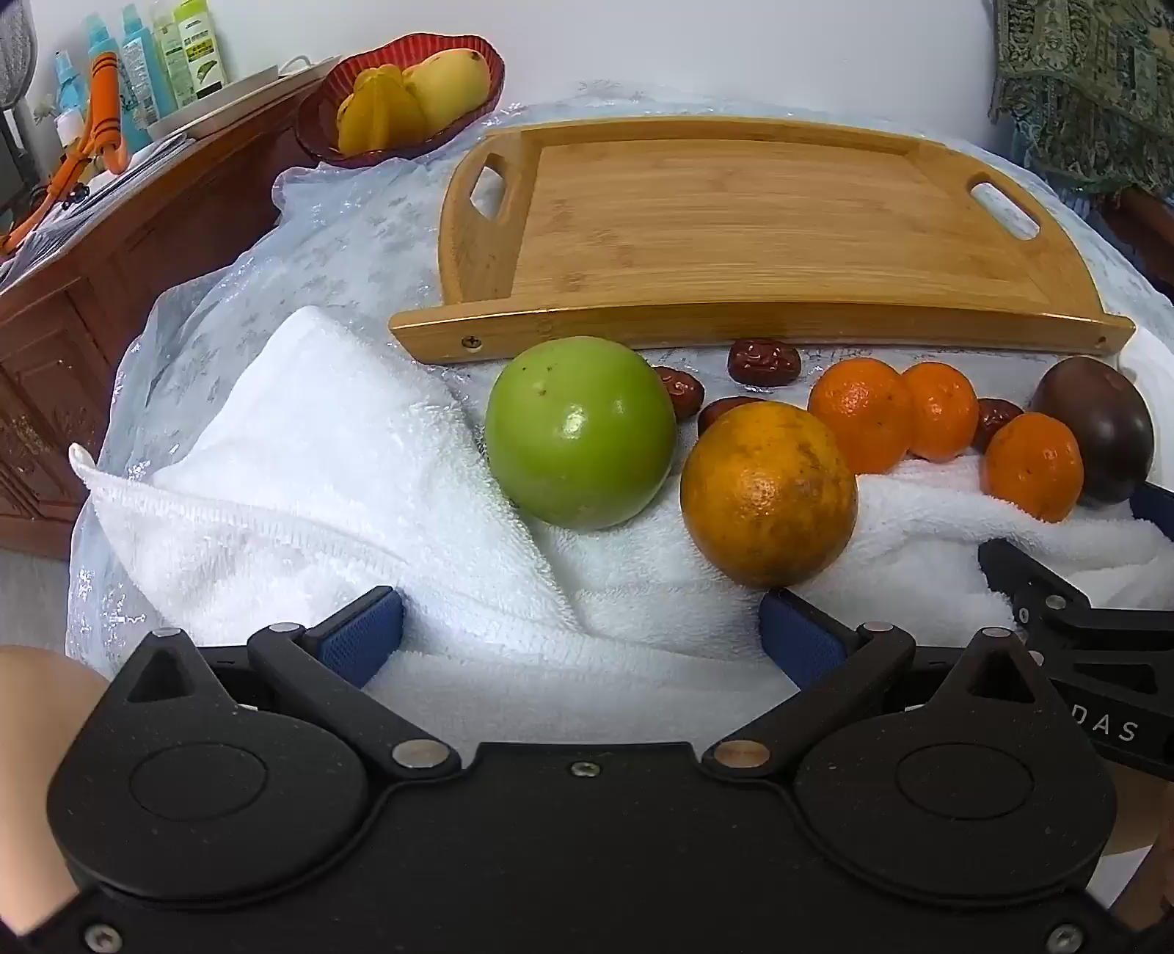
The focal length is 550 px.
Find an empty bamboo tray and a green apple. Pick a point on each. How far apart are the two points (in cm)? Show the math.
Empty bamboo tray: pixel (734, 221), depth ≈ 26.8 cm
Green apple: pixel (580, 434), depth ≈ 14.3 cm
Difference across the image ≈ 14.7 cm
Depth difference = 26.8 - 14.3 = 12.5 cm
Straight-line distance = √(difference across the image² + depth difference²) = √(14.7² + 12.5²) = 19.3 cm
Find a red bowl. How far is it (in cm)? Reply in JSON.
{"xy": [400, 100], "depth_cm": 37.6}
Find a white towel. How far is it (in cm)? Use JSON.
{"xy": [309, 470], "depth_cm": 16.9}
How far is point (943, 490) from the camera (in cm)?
15.3
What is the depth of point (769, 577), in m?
0.139
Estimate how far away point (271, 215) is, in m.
0.453
